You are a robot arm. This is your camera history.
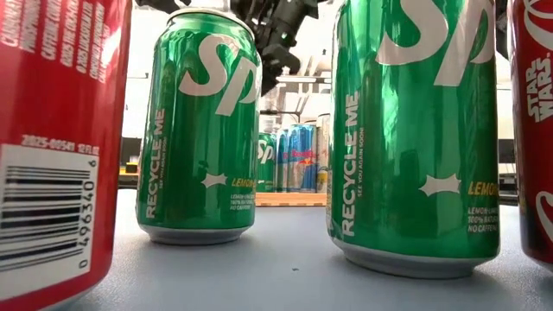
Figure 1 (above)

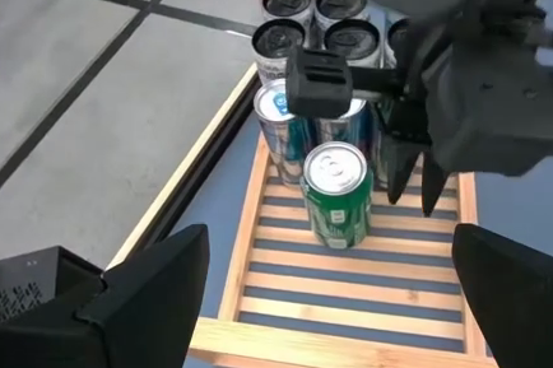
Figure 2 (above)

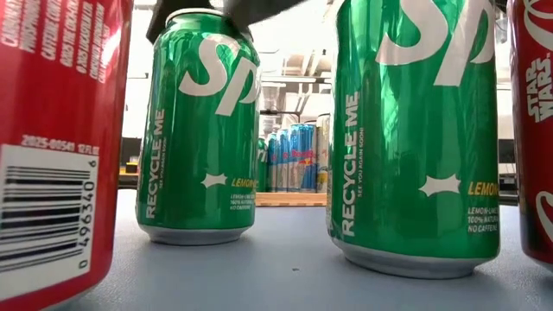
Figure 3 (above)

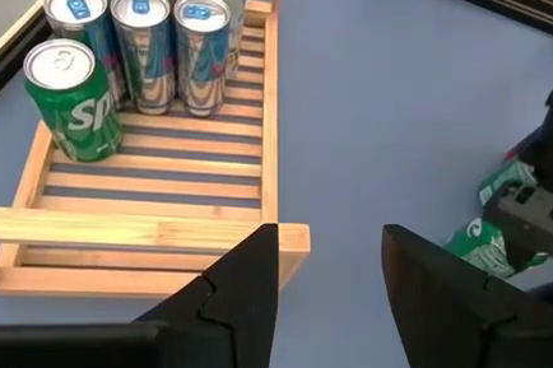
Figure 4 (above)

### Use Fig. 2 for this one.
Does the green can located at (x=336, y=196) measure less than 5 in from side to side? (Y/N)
Y.

